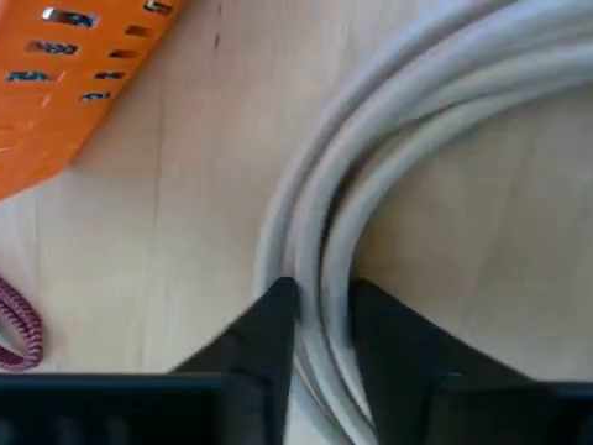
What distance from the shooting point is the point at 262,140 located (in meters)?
0.099

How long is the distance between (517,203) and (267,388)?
2.64 inches

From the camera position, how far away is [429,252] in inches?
3.81

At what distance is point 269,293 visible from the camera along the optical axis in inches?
3.66

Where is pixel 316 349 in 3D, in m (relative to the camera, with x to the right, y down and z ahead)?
(0.005, 0.034, 0.106)

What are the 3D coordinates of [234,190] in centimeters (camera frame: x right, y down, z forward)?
(-1.6, -0.8, 10.4)

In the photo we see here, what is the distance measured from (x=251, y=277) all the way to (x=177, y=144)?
4.2 centimetres

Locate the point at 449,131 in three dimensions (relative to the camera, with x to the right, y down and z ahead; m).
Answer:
(0.033, -0.019, 0.087)

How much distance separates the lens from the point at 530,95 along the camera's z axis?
0.082 m

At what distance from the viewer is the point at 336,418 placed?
11.2 centimetres

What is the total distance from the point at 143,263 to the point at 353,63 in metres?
0.083

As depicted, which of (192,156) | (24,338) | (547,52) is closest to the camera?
(547,52)

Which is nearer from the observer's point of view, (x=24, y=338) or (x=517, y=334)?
(x=517, y=334)

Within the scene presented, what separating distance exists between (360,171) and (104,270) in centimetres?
8.7

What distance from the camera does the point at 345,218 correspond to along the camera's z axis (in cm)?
9.5

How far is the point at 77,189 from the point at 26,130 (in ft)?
0.119

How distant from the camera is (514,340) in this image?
0.096m

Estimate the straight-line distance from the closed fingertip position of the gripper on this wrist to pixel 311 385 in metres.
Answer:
0.026

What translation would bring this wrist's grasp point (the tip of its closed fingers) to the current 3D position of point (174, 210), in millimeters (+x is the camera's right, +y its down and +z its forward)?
(-42, -23, 4)

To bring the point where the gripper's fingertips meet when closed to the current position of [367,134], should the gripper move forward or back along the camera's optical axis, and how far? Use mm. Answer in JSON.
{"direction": "back", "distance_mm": 21}

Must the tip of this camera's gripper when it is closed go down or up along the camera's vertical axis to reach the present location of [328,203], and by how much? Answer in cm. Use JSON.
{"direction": "up", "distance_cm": 2.5}

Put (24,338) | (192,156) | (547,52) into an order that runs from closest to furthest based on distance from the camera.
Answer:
(547,52)
(192,156)
(24,338)

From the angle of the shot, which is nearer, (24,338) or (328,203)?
(328,203)

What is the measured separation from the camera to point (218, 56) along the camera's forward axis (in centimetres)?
10.0

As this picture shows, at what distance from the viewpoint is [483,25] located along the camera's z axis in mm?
80

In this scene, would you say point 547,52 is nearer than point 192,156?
Yes
